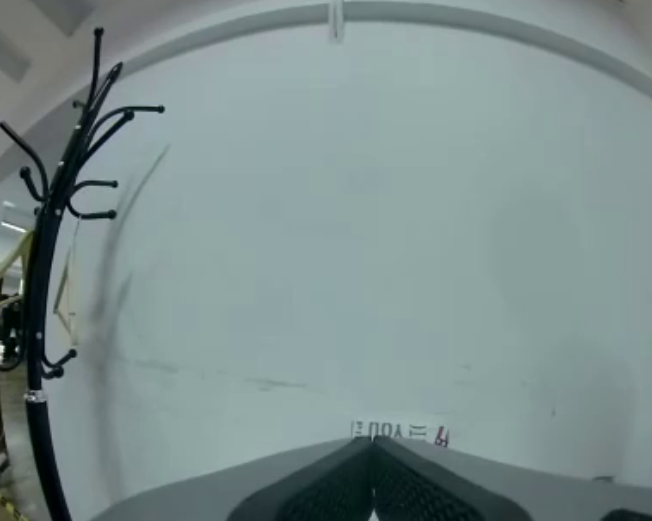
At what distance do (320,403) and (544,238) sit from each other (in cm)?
56.5

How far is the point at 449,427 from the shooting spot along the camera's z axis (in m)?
0.371

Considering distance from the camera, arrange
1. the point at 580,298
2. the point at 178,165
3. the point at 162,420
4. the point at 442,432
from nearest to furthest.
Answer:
the point at 442,432 < the point at 580,298 < the point at 162,420 < the point at 178,165

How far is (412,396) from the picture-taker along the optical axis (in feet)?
1.323

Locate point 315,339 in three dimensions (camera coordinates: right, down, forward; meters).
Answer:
(-0.021, 0.146, 0.468)

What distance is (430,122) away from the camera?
0.556m

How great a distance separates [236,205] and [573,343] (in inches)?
30.59

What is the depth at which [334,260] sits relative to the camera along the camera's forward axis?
0.504m

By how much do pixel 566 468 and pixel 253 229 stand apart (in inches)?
33.12

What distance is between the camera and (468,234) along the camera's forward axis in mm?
467

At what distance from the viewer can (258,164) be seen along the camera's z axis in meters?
0.607

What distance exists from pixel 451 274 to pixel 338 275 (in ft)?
0.709

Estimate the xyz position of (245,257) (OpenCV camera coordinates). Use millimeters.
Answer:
(-168, -9, 546)

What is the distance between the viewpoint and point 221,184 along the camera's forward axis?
61.3 cm

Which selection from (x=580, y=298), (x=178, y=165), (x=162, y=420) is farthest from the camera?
(x=178, y=165)

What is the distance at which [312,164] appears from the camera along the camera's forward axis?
22.71 inches

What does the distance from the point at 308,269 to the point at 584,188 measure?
0.671 m

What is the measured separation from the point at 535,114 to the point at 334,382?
32.06 inches

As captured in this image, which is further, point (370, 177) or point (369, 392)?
point (370, 177)

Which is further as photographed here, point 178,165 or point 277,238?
point 178,165

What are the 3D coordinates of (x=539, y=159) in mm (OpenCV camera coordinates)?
(483, -262, 484)

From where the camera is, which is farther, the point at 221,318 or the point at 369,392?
the point at 221,318

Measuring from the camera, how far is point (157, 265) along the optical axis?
1.946ft
